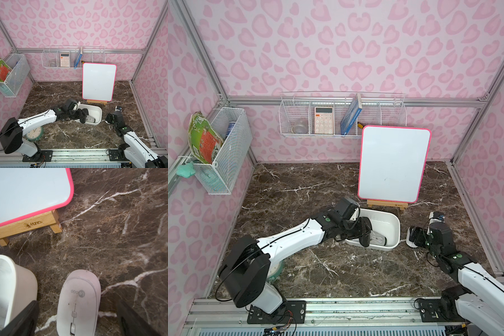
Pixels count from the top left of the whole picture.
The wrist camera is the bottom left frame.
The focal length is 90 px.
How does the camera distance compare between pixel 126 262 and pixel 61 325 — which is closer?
pixel 61 325

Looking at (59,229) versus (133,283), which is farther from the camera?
(59,229)

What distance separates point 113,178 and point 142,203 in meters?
0.10

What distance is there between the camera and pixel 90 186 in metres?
0.24

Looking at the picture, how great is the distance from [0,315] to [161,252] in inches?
12.26

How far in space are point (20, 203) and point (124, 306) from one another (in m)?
0.21

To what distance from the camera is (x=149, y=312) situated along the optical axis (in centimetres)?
13.6

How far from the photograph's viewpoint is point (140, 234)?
17.5 centimetres

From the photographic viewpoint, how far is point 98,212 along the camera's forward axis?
0.684 ft

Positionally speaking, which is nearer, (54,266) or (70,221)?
(54,266)

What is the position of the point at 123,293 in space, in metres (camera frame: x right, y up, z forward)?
(0.059, -0.060, 0.149)

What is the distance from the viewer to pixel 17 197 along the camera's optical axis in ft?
0.51

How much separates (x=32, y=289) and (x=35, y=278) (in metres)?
0.02

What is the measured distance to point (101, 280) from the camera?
0.528ft

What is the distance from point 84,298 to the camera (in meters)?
0.13

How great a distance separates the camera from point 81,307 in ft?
0.41

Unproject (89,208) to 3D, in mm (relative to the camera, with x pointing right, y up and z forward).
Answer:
(13, 93, 217)
